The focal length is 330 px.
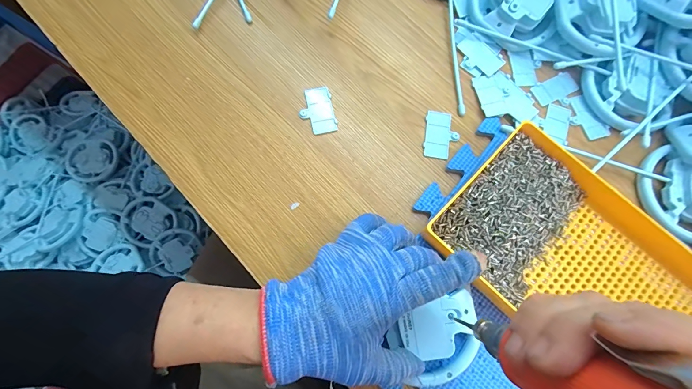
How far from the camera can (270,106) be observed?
1.143 ft

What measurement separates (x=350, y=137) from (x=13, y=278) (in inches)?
11.30

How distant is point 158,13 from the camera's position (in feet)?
1.263

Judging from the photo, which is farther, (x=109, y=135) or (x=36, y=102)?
(x=36, y=102)

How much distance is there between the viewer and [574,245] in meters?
0.303

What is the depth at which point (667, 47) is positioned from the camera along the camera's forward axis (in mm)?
346

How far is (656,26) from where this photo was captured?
360 millimetres

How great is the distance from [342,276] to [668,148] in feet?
1.242

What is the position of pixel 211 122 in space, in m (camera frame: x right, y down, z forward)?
(-0.141, -0.076, 0.343)

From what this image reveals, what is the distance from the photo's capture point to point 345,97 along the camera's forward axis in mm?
357

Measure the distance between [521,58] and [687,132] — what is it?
0.592 ft

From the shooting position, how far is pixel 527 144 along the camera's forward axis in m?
0.313

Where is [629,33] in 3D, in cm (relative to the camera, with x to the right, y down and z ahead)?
(30.5, -17.3, 34.9)

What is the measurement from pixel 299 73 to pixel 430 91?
0.482 ft

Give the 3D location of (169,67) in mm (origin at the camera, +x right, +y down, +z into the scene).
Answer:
(-194, -140, 360)

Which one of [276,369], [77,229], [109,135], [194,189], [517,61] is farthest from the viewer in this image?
[109,135]

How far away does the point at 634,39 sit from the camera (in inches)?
13.84

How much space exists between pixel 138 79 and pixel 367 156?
0.268m

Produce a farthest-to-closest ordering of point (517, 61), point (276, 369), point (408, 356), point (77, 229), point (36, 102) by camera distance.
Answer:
point (36, 102) > point (77, 229) > point (517, 61) > point (408, 356) > point (276, 369)

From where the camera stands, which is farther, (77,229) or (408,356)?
(77,229)

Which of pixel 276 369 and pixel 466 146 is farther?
pixel 466 146

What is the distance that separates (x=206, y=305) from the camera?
220 mm

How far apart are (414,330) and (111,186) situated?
73.2 centimetres
